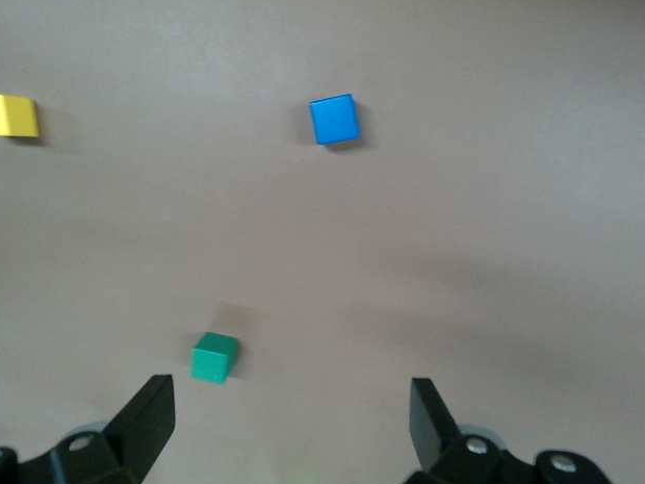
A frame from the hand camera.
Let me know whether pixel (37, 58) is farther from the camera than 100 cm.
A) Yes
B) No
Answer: B)
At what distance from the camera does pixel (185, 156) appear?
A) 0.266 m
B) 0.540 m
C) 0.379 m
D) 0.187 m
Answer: B)
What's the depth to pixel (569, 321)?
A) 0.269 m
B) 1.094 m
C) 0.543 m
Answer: C)
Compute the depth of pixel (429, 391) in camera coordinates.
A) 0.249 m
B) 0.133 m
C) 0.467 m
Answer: B)
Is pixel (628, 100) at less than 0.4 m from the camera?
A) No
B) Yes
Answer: A)
